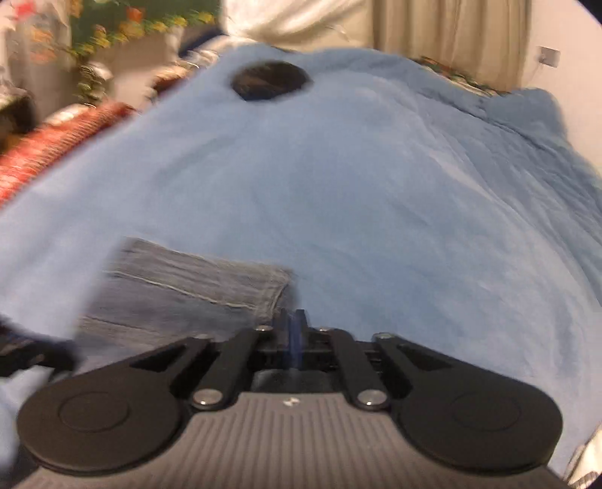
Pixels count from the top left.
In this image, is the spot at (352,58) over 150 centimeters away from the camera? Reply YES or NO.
NO
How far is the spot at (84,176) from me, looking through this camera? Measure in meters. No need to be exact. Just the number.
0.40
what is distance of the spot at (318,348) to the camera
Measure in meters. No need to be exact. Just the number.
0.09
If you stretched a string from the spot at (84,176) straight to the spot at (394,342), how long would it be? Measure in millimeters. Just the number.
549
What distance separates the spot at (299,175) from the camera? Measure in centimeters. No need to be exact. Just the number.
36
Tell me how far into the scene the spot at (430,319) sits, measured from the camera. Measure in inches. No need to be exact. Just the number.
8
